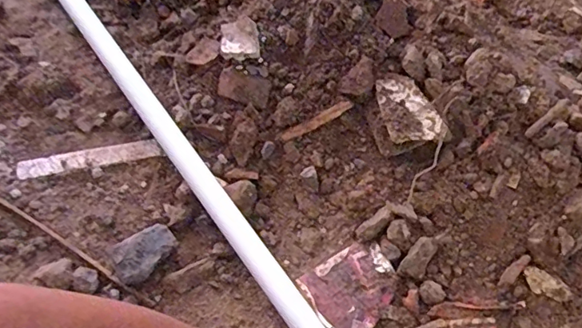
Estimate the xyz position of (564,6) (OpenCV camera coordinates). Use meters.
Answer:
(0.564, -0.326, 1.038)

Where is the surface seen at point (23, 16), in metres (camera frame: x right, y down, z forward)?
(-0.394, -0.220, 0.834)

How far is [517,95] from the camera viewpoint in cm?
66.4

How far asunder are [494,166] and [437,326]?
0.710 feet

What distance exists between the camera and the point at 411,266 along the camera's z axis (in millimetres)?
639

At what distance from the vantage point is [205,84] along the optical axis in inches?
29.46

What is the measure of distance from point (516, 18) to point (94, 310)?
0.94m

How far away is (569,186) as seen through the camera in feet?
2.10

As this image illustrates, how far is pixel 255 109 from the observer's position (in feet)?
2.40

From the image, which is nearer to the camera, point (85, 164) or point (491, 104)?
point (491, 104)

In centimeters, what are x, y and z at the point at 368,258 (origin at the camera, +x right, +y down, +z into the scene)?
(9.7, 11.6, 64.8)

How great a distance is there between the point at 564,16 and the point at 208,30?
2.348 ft

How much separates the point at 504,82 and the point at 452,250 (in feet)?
0.75

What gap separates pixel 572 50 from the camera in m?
0.96

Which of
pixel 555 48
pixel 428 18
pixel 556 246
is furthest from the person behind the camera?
pixel 555 48

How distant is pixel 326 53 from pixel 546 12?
1.891 feet

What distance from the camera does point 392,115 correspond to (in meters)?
0.68

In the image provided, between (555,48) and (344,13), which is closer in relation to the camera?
(344,13)

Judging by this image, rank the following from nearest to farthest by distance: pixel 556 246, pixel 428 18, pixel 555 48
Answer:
1. pixel 556 246
2. pixel 428 18
3. pixel 555 48

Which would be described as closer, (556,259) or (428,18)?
(556,259)

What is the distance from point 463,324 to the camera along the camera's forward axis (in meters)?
0.60

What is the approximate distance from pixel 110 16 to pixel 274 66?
0.963ft

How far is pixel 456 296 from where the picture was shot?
0.63 metres
